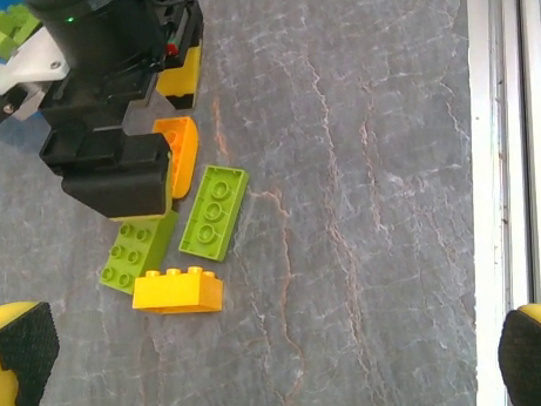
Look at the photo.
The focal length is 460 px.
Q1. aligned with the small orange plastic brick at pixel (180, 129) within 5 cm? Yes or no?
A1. no

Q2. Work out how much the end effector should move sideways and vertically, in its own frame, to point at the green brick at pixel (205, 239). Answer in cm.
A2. left by 5.0 cm, then down by 11.9 cm

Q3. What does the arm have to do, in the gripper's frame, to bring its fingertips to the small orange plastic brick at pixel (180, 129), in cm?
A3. left by 7.4 cm, then down by 6.3 cm, then forward by 25.1 cm

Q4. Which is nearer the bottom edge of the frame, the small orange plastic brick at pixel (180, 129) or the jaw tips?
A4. the jaw tips

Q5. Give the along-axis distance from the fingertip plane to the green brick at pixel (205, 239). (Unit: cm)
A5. 18.9 cm

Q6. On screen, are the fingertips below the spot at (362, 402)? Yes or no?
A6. no

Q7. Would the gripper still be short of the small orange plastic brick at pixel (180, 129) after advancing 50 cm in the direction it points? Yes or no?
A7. no

